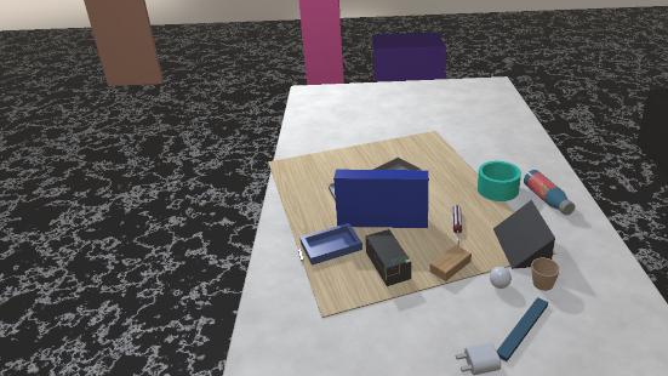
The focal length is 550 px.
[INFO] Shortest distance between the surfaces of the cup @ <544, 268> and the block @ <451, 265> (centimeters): 10.9
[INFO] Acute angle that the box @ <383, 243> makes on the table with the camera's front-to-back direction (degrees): 16
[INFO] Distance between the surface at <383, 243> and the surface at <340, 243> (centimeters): 10.7
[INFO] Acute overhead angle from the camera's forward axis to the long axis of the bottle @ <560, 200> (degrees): 14
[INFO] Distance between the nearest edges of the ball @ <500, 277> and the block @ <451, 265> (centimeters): 5.4
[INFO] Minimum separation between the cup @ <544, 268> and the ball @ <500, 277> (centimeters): 3.6
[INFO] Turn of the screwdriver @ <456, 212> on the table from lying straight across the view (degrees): 81
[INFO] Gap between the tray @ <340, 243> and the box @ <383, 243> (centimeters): 1.2
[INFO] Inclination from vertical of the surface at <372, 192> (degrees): 0
